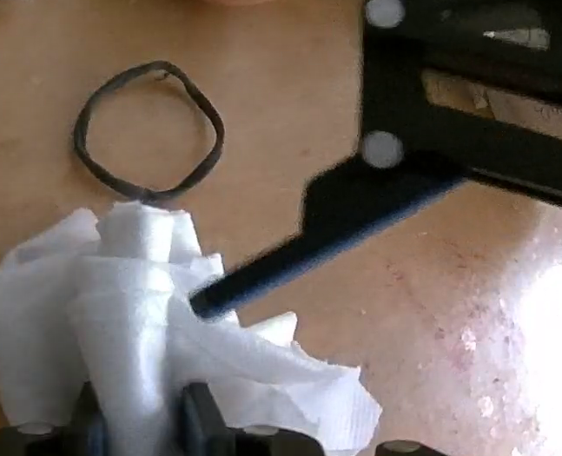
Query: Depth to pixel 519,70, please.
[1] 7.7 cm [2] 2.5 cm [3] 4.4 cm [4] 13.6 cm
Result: [4]
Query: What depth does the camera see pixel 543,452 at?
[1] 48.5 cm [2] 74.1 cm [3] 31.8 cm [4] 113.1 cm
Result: [3]
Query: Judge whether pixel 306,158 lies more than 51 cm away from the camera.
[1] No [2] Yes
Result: [1]
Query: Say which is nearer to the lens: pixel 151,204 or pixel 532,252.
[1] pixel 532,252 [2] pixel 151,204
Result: [2]
